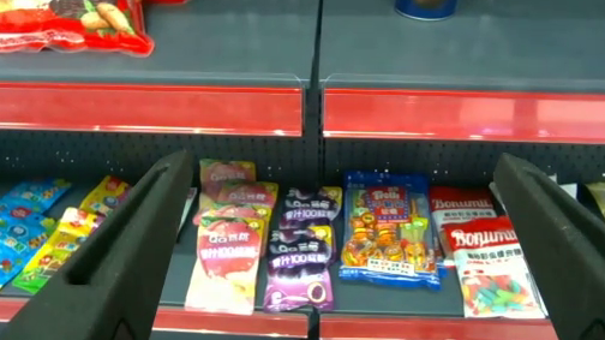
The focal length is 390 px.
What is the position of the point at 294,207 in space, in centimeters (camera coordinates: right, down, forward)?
(-1.4, 6.9, 71.4)

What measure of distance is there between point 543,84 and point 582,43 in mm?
103

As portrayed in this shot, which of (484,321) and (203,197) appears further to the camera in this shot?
(203,197)

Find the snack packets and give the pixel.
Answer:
[292,249]

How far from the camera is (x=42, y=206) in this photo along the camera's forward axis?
0.800 metres

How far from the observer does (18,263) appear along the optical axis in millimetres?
710

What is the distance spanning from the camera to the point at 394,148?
2.353 feet

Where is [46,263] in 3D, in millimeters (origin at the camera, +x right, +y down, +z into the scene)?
(-444, 163, 686)

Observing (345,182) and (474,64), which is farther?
(345,182)

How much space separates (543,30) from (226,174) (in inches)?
21.58

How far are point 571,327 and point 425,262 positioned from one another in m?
0.547

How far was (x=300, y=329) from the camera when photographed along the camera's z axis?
0.586 meters

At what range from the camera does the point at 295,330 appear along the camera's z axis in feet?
1.929

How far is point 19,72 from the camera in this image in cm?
35.3

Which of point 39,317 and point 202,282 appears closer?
point 39,317

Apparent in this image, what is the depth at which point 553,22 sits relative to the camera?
39.9 cm

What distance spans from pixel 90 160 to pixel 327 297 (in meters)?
0.579

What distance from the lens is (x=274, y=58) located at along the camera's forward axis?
1.147 feet
